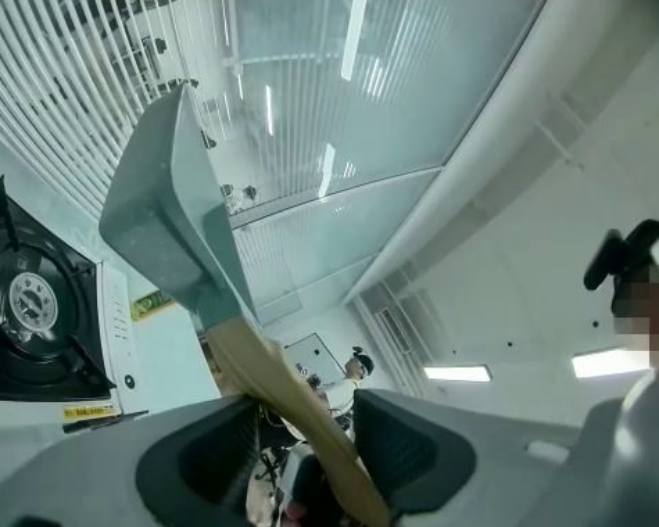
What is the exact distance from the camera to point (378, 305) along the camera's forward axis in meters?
3.761

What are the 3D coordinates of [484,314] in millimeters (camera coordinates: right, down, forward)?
(1930, 569, 2247)

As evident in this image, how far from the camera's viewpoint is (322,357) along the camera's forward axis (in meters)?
3.088

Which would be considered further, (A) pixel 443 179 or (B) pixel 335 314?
(B) pixel 335 314

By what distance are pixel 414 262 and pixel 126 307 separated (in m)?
3.281

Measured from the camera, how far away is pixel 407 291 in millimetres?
3443

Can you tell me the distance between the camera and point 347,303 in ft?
13.171

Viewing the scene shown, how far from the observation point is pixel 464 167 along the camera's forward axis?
128.5cm

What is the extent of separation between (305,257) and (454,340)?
2779 mm

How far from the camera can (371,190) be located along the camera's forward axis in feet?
3.452

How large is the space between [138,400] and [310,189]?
829 mm

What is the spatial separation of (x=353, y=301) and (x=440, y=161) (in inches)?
124.42

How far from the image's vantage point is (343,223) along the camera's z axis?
1213mm

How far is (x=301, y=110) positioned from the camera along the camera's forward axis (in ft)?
1.738

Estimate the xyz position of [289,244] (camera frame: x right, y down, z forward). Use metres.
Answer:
(-0.211, -0.101, 1.095)

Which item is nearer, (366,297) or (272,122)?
(272,122)

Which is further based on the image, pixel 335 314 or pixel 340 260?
pixel 335 314

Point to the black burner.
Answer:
(25, 305)
